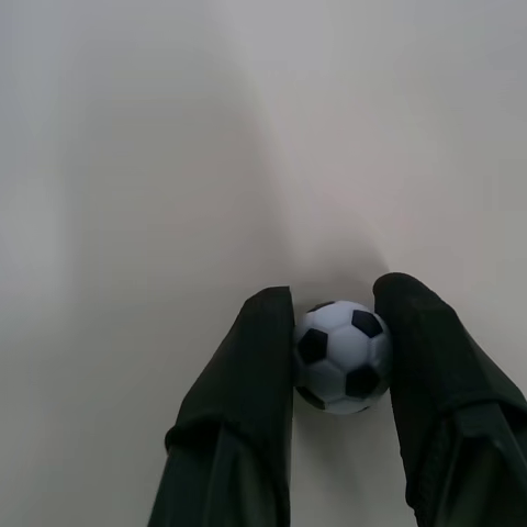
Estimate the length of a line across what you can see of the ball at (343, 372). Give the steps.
Actual size ≈ 2.1 cm
Edge pixels: (343, 301), (343, 414)
Apparent size = 414 - 301 = 113 px
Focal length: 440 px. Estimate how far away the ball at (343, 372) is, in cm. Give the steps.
Depth = focal length × actual size / apparent size = 440 × 2.1 / 113 = 8.2 cm
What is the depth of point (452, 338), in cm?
7.0
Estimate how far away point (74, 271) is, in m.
0.111
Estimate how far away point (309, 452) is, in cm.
9.1
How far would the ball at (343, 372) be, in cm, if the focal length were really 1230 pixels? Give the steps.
Depth = focal length × actual size / apparent size = 1230 × 2.1 / 113 = 22.9 cm
